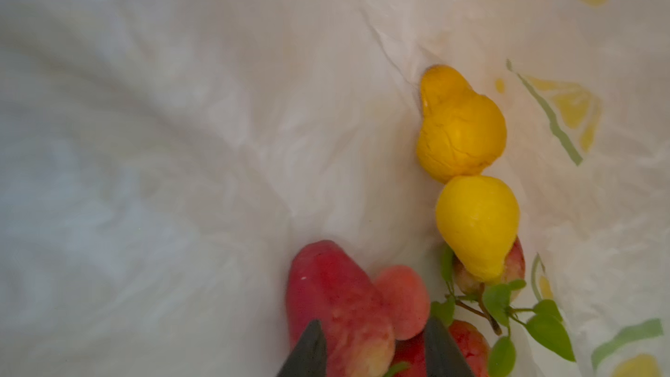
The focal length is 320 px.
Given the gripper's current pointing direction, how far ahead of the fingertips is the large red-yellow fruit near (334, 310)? 36 millimeters
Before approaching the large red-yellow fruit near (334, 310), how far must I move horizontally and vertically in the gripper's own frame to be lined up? left 17 millimeters, down 35 millimeters
